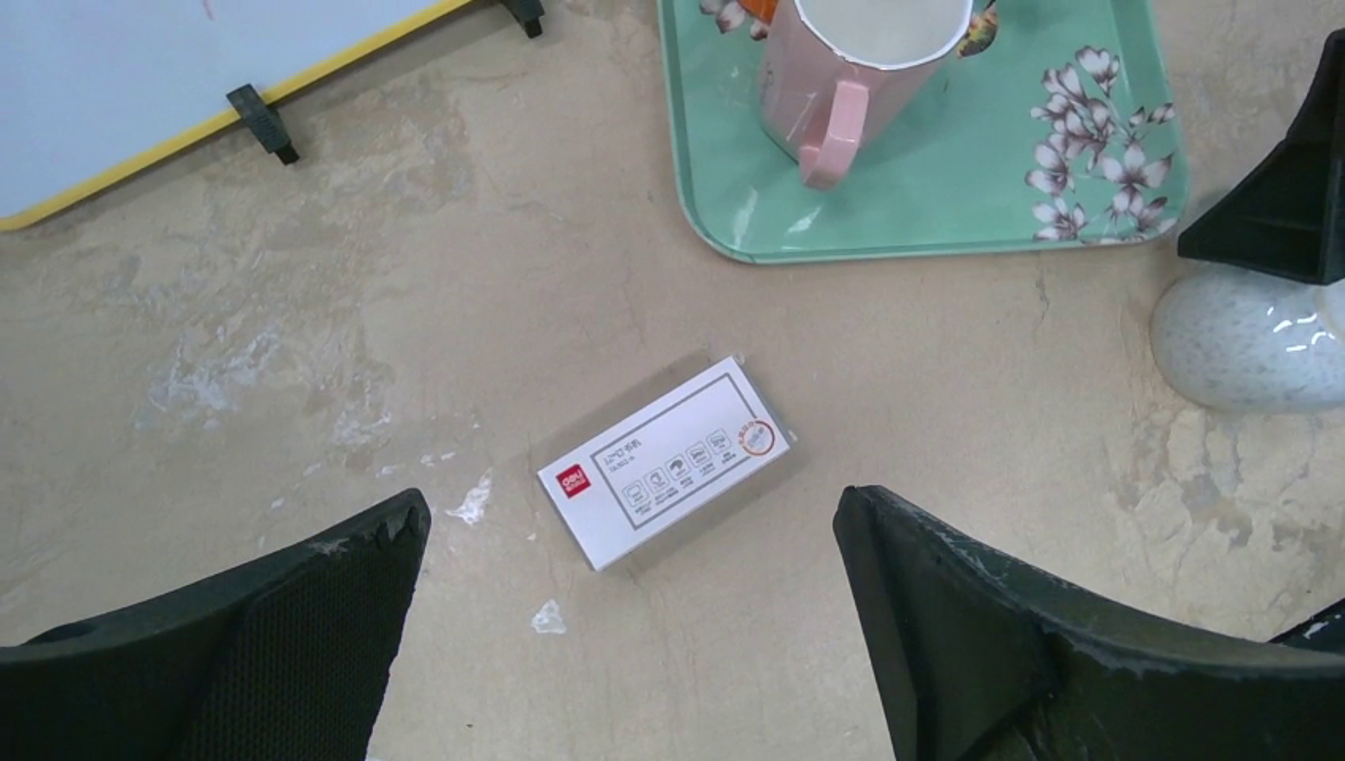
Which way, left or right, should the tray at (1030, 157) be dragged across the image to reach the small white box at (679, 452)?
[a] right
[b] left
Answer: [b]
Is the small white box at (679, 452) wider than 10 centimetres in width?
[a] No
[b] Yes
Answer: [a]
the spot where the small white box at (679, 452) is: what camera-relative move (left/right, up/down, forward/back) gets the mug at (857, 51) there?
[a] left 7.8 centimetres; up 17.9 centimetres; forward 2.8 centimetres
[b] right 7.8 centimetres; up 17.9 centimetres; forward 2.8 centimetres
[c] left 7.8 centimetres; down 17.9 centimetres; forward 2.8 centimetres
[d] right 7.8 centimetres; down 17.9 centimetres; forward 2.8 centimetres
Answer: [c]
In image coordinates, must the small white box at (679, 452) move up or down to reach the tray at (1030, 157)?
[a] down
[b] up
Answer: [b]
